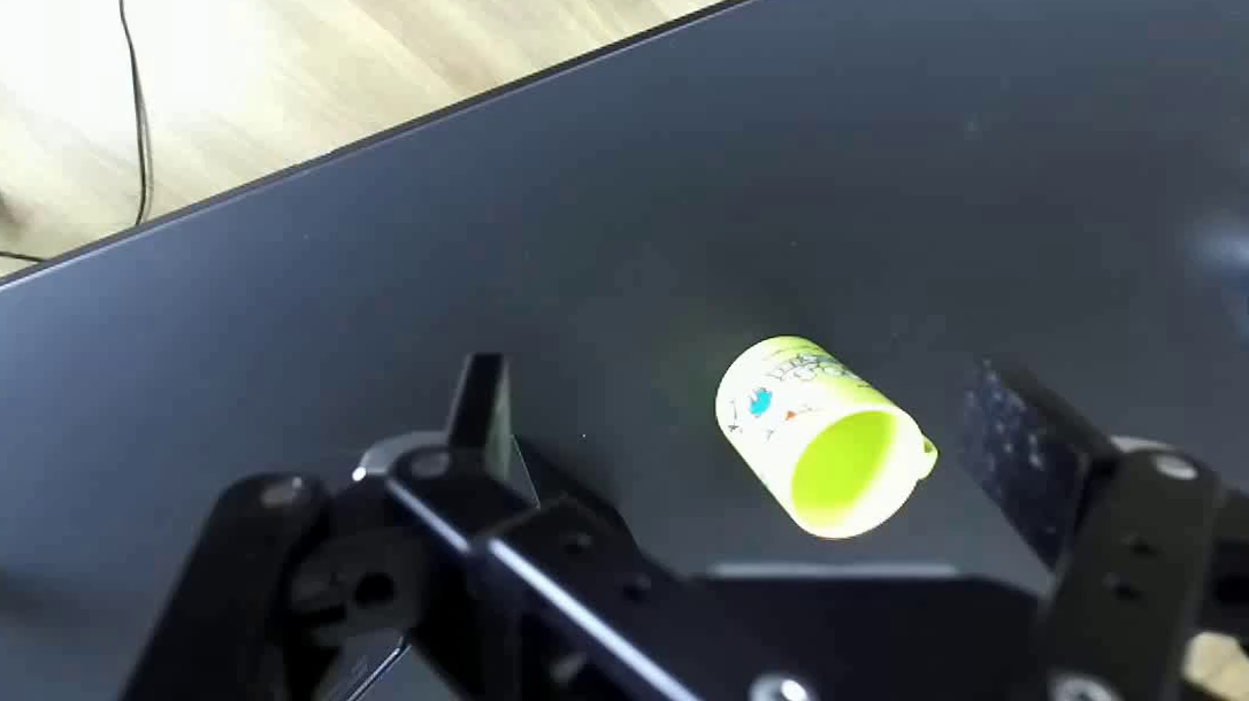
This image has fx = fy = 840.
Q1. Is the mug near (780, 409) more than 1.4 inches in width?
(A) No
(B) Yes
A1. B

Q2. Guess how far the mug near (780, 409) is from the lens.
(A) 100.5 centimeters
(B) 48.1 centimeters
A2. B

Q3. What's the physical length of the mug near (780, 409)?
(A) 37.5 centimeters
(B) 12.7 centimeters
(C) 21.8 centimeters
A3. B

